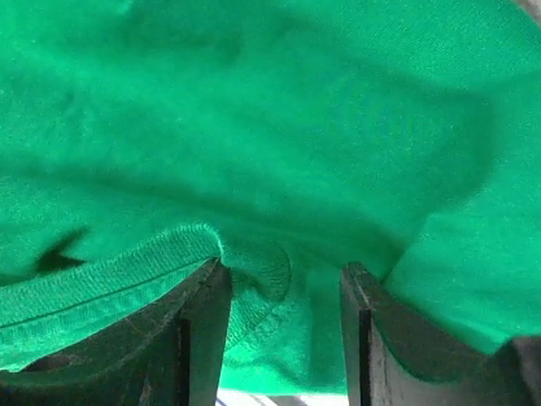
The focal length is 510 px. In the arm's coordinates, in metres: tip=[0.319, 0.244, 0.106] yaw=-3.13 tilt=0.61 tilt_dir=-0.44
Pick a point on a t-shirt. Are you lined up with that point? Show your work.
T-shirt: pixel (136, 88)
Going straight down, the gripper lands at: (371, 181)
Gap right in the picture ~ -0.089 m
Gap up in the picture ~ 0.024 m
Picture right, in the arm's axes = (cos(yaw), sin(yaw)) = (cos(-3.13), sin(-3.13)) = (-1.000, -0.012)
Picture up, in the arm's axes = (-sin(yaw), cos(yaw)) = (0.012, -1.000)
Move = gap right * picture right + gap up * picture up = -0.089 * (-1.000, -0.012) + 0.024 * (0.012, -1.000) = (0.089, -0.023) m
New position = tip + move = (0.319, 0.244) + (0.089, -0.023) = (0.408, 0.221) m
Length of the move = sqrt(0.089**2 + (-0.023)**2) = 0.092 m
Lined up (within 0.02 m)? 0.092 >= 0.02, so no
